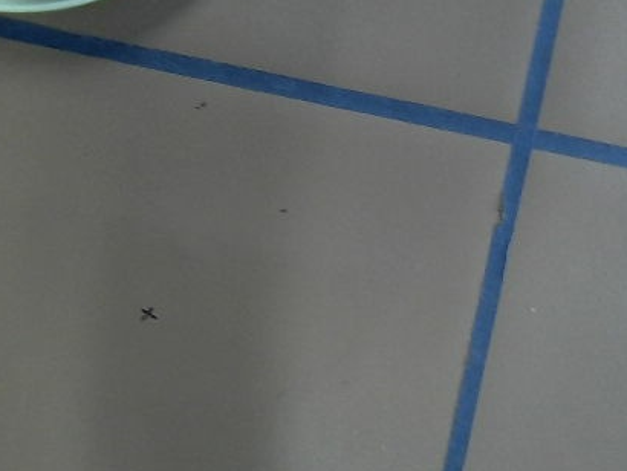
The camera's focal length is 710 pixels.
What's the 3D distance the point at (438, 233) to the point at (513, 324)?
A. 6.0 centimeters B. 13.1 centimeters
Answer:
A.
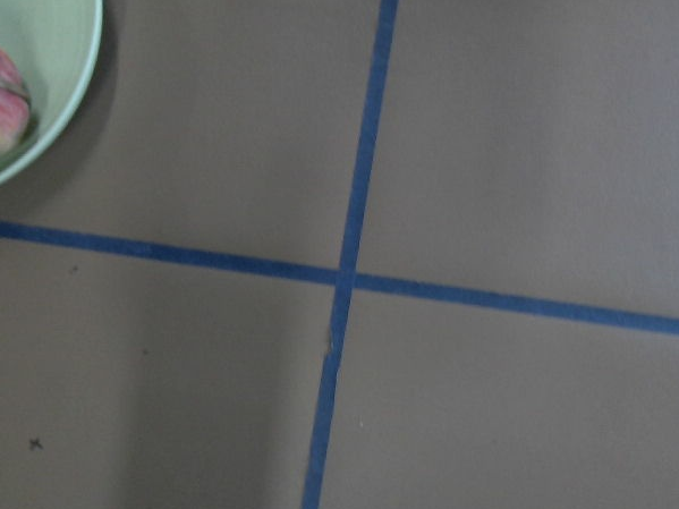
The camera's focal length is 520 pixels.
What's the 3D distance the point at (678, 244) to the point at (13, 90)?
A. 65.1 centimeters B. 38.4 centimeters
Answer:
B.
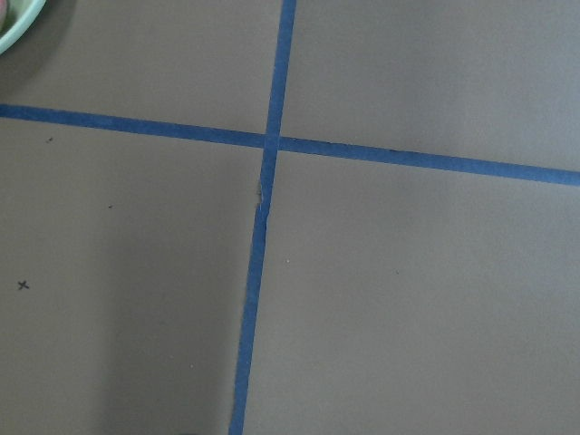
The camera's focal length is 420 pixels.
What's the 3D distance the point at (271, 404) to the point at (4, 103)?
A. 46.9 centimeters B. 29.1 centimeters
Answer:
B.
